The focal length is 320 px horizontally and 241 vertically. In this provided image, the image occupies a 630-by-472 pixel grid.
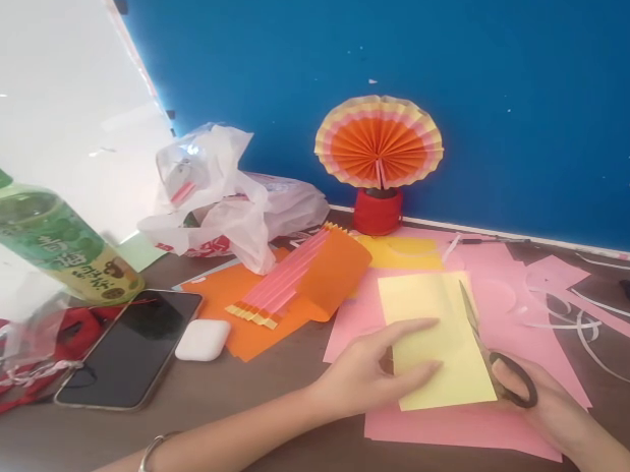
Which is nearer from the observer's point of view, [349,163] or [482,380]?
[482,380]

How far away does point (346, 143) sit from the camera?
1.235 ft

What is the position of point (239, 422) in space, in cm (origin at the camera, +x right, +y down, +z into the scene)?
(-5.6, 18.4, 23.5)

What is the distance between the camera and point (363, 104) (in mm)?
342

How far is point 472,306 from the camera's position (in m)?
0.274

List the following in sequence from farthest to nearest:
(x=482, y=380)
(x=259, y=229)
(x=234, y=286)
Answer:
(x=234, y=286) > (x=259, y=229) > (x=482, y=380)

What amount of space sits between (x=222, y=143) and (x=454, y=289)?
27.7cm

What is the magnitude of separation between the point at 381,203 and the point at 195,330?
30.8 centimetres

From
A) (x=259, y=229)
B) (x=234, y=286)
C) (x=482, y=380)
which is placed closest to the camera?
(x=482, y=380)

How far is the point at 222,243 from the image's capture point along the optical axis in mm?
453

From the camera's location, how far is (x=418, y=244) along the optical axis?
1.539 ft

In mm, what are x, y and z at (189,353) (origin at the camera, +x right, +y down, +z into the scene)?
(-123, 156, 331)

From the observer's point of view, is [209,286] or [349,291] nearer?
[349,291]

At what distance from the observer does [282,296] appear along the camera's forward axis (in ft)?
1.264

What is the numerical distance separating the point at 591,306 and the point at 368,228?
1.075 feet

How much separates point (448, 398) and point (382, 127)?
34.5cm

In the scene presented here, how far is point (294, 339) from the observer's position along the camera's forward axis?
0.352 m

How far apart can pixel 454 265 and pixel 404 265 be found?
7.2cm

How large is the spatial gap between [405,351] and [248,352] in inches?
6.76

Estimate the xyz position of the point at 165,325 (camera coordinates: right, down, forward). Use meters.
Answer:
(-0.208, 0.168, 0.479)

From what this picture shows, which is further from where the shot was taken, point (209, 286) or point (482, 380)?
point (209, 286)

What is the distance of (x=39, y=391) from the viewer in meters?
0.320

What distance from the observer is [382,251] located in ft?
1.498
